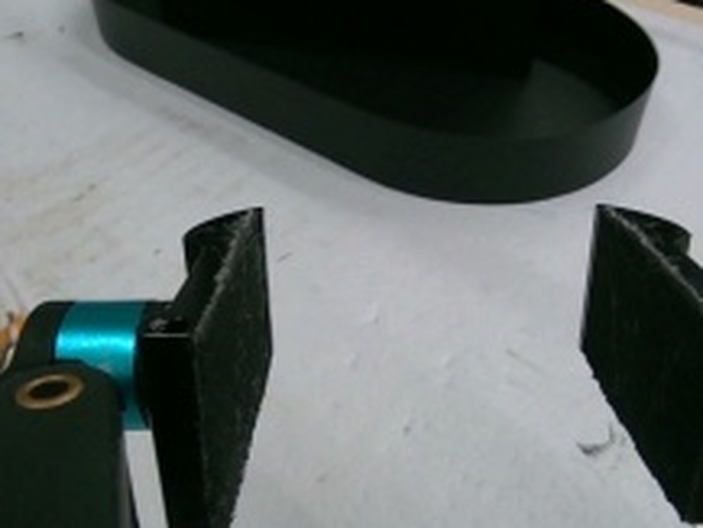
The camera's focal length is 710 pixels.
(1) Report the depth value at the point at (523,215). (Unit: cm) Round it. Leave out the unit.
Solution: 26
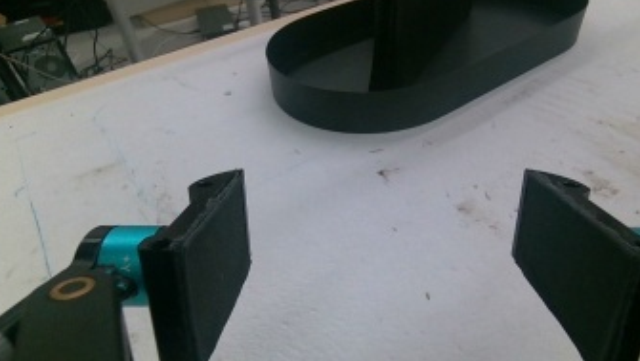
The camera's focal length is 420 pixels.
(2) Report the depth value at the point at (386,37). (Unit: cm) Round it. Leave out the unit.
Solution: 26
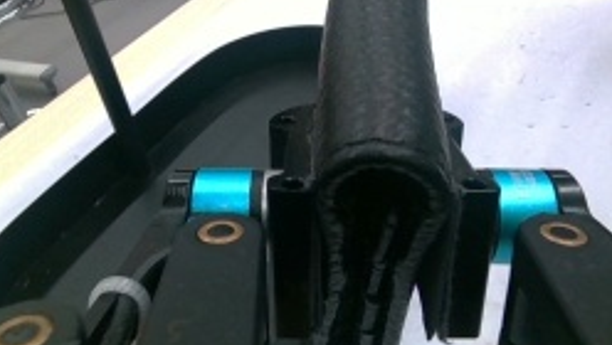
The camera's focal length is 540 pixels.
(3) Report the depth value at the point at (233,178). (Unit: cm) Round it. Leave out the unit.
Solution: 9
